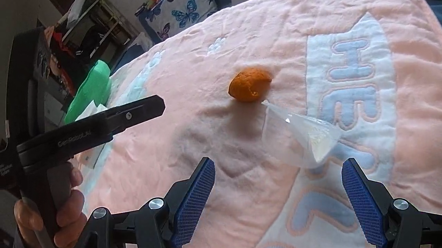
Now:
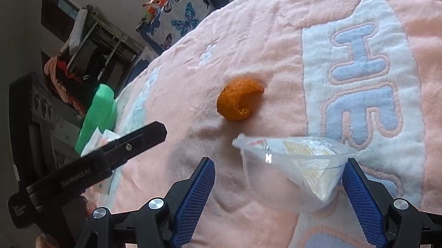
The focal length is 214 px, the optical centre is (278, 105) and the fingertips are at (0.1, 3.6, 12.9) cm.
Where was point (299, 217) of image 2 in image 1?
[296, 178]
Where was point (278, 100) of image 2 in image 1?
[283, 89]
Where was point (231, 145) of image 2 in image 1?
[238, 122]
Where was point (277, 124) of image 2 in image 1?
[282, 106]
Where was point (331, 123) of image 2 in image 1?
[326, 109]
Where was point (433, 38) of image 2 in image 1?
[412, 56]
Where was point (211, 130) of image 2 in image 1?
[219, 109]
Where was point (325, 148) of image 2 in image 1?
[320, 128]
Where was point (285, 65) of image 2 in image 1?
[291, 62]
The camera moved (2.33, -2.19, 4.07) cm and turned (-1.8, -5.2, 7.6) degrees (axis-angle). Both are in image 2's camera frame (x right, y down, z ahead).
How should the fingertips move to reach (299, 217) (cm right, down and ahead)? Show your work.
In image 1: (296, 178)
Lens distortion: too large to triangulate
Depth: about 12.5 cm
Right of the camera: about 1.4 cm
Down from the camera: about 7.3 cm
Offset = (right, down, depth) - fingertips = (1.4, 7.3, 12.5) - (0.1, 3.6, 12.9) = (1.3, 3.7, -0.4) cm
Between the fingers? no
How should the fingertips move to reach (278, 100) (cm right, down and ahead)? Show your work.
In image 1: (283, 89)
Lens distortion: small
Corrected for the turn = (283, 89) rotated by (1.8, 5.2, -7.6) degrees = (300, 80)
Parallax in x = 300 - 278 = 22 px
Pixels from centre = 300 - 278 = 22 px
Depth = (focal length * move right - pixels from centre * move ahead) / parallax = (214 * 2.33 - 22 * 4.07) / 22 = (498.62 - 89.54) / 22 = 409.08 / 22 = 18.6 cm
Right of the camera = (x - centre x) * depth / focal length = (278 - 278) * 18.6 / 214 = 0.0 cm
Down from the camera = (y - centre y) * depth / focal length = (100 - 105) * 18.6 / 214 = -0.4 cm
Offset = (right, down, depth) - fingertips = (0.0, -0.4, 18.6) - (0.1, 3.6, 12.9) = (-0.1, -4.0, 5.7) cm
Between the fingers? no
